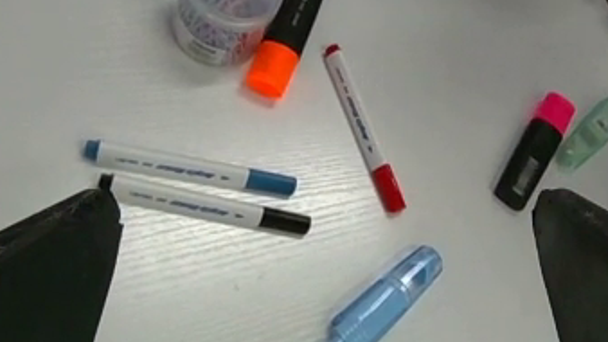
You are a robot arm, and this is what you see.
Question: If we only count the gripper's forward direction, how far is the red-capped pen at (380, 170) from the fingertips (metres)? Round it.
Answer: About 0.18 m, forward only.

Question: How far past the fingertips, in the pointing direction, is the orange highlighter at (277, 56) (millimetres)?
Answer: Approx. 236 mm.

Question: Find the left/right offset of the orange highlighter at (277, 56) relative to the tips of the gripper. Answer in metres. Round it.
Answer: It comes to 0.04 m left.

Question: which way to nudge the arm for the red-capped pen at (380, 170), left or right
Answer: The red-capped pen at (380, 170)? right.

